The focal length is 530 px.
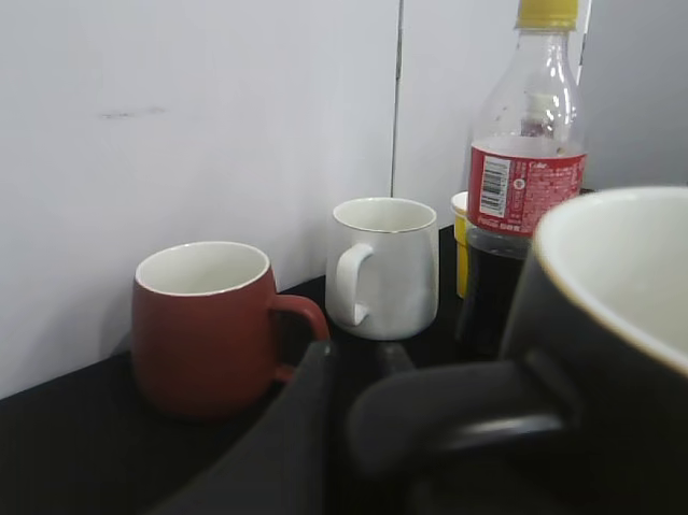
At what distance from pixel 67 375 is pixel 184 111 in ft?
0.632

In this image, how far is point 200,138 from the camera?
37.8cm

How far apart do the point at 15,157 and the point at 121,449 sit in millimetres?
174

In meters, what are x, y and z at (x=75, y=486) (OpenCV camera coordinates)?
(-0.134, 0.115, 0.271)

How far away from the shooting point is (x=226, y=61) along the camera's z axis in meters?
0.373

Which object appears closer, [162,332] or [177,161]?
[162,332]

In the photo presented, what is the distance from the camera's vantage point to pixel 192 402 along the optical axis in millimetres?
308

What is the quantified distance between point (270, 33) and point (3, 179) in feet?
0.676

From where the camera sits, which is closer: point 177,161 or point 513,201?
point 513,201

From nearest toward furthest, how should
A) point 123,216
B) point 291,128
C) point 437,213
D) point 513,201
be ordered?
point 513,201, point 123,216, point 291,128, point 437,213

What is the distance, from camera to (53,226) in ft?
1.067

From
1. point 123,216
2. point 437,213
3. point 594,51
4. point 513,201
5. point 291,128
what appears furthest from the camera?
point 594,51

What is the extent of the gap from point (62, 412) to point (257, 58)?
0.270 metres

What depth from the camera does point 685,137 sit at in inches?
27.92

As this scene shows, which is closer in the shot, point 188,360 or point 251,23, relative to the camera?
point 188,360

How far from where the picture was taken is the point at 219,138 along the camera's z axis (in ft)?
1.272

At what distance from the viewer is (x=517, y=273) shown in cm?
30.9

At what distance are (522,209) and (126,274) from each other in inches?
10.35

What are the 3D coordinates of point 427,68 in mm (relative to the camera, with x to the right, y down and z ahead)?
(85, -193, 535)

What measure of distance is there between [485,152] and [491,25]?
0.365 meters

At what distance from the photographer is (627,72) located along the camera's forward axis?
745 millimetres

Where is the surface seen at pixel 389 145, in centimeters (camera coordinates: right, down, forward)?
(4.5, -11.3, 52.8)

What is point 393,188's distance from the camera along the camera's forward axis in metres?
0.555
